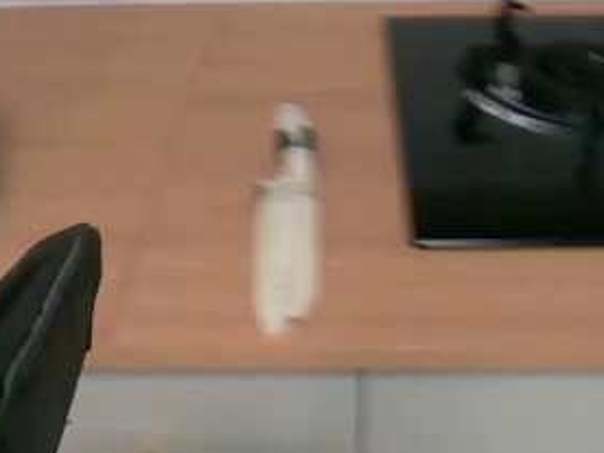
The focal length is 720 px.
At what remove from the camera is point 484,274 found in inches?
18.97

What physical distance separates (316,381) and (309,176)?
0.534 feet

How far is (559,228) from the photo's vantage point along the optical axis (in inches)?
20.41

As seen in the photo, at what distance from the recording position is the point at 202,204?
55.3 cm

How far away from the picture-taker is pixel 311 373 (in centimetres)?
47.2

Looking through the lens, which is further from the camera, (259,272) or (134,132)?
(134,132)

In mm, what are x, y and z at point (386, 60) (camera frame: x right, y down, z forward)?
(87, -172, 754)

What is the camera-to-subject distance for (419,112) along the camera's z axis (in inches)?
25.77

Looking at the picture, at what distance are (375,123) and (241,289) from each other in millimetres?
238

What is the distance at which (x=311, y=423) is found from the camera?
514mm

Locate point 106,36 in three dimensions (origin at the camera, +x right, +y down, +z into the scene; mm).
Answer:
(-219, -211, 818)

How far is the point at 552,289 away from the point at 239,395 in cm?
22.3

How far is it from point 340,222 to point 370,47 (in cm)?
31.6

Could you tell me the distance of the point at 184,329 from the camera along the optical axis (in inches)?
17.61

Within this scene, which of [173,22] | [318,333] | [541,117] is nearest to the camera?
[318,333]

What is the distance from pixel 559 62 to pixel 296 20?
306mm

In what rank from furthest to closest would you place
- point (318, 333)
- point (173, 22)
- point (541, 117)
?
point (173, 22)
point (541, 117)
point (318, 333)

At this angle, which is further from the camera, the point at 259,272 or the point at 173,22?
the point at 173,22

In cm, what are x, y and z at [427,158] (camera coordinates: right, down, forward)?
(10.4, -5.5, 59.4)

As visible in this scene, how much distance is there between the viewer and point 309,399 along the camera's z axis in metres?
0.495

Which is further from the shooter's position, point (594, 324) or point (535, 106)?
point (535, 106)

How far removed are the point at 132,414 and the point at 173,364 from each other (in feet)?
0.297

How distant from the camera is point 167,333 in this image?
17.49 inches
